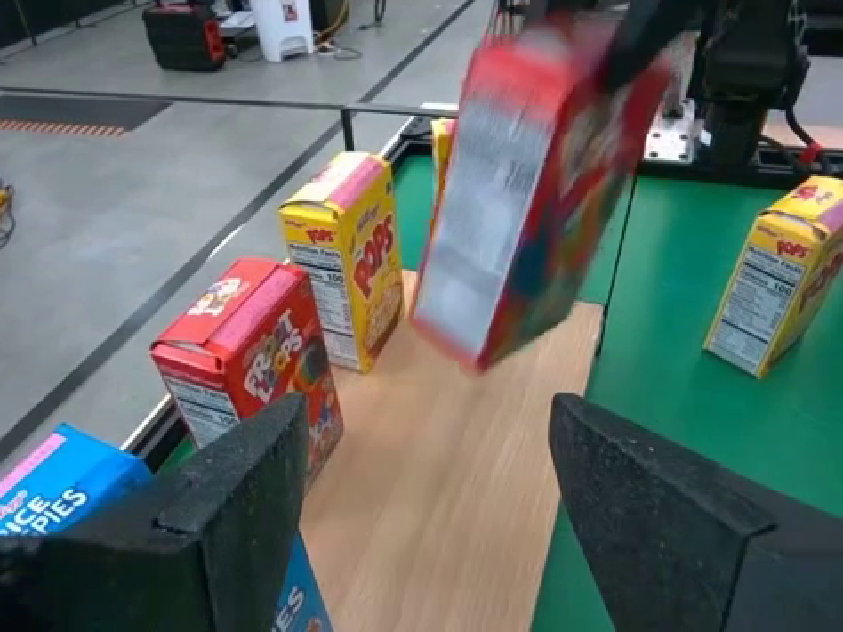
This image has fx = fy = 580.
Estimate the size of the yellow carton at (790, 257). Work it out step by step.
Actual span ≈ 13.7 cm
Edges: (733, 362), (834, 178)
Span in the image = √((834 - 733)² + (362 - 178)²) = 210 px
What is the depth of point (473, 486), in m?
0.32
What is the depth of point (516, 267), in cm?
21.2
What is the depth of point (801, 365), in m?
0.42
